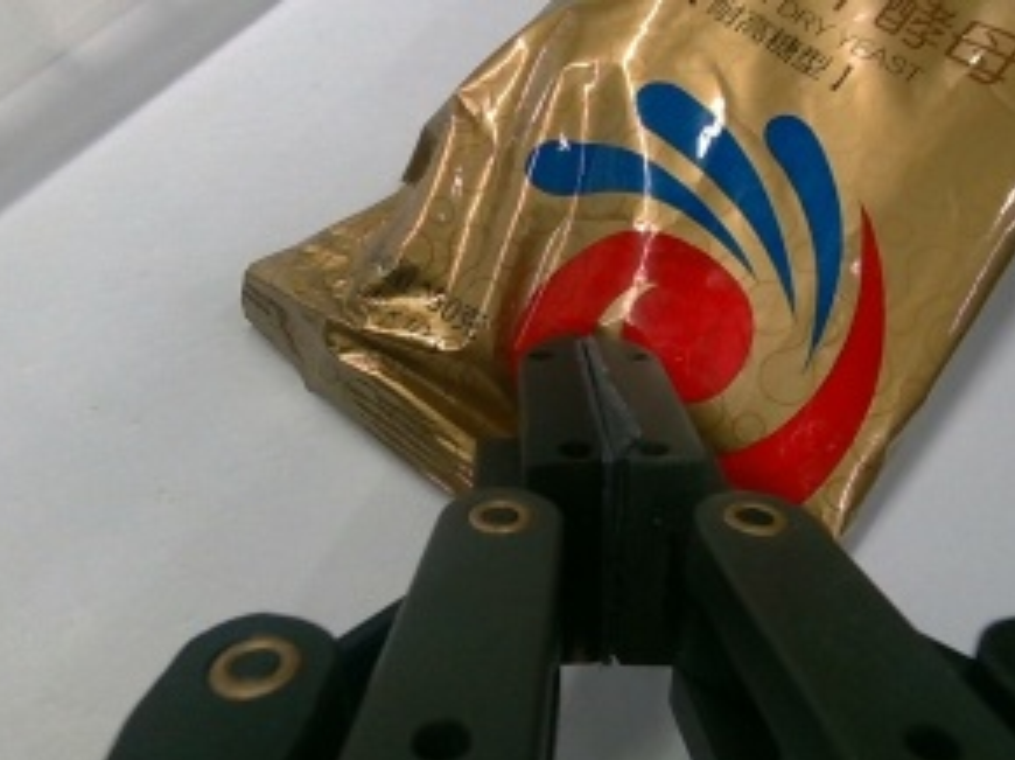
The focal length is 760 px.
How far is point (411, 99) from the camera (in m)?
0.15
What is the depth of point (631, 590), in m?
0.07
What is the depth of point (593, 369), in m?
0.09
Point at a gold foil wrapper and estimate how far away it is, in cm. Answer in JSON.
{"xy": [726, 180], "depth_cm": 10.2}
